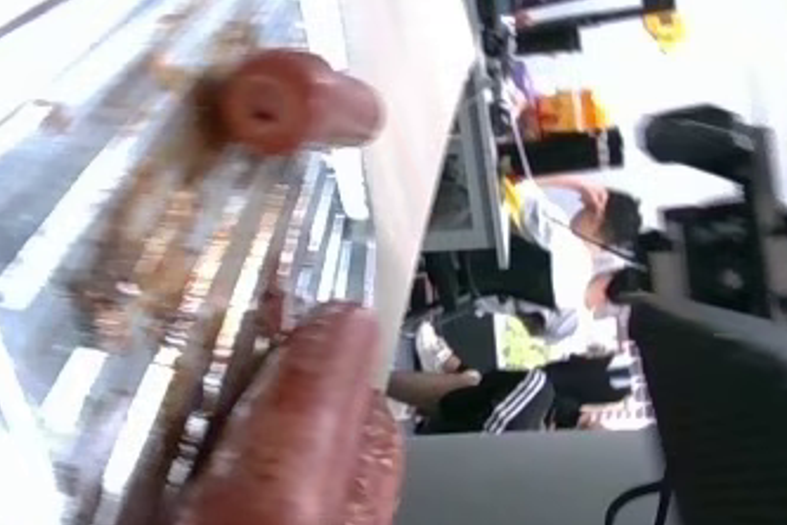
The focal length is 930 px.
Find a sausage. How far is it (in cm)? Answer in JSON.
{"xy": [256, 523], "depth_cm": 9.4}
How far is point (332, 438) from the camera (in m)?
0.117
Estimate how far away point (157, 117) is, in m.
0.133
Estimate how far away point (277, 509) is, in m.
0.096
